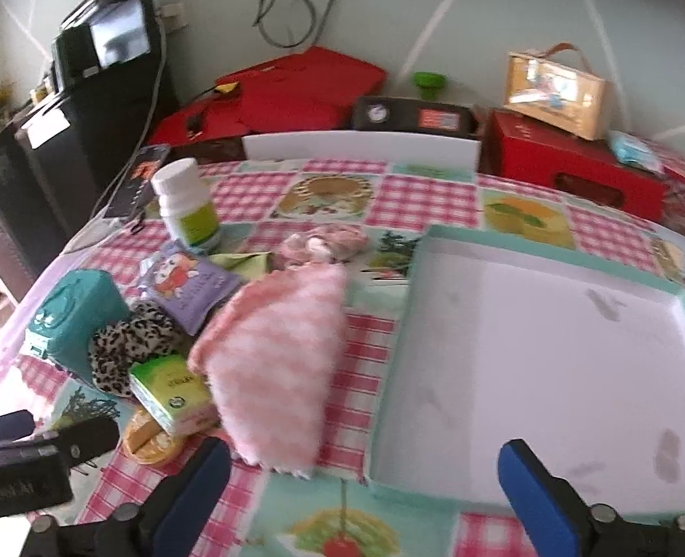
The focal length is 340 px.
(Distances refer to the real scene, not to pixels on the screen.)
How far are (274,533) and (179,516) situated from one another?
12.3cm

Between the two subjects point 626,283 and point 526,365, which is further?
point 626,283

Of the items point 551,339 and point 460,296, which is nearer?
point 551,339

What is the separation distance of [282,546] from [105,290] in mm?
220

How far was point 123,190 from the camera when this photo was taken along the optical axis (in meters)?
0.505

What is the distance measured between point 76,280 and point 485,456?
33.1 centimetres

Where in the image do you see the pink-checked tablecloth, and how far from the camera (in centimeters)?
(355, 194), 42.7 centimeters

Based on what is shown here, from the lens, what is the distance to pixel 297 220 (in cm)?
39.7

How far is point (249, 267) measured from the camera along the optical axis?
0.293m

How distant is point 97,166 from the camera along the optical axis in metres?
0.626

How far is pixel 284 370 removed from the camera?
0.198m

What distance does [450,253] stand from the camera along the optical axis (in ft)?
1.038

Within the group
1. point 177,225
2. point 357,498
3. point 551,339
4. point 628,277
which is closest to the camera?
point 357,498

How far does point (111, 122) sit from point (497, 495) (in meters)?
0.940

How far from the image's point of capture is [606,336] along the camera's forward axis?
0.228 meters

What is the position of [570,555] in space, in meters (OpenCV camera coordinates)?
(0.050, 0.058, 0.043)

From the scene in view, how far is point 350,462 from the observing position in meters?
0.186

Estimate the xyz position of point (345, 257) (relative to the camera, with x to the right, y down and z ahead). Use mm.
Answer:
(3, -19, 319)
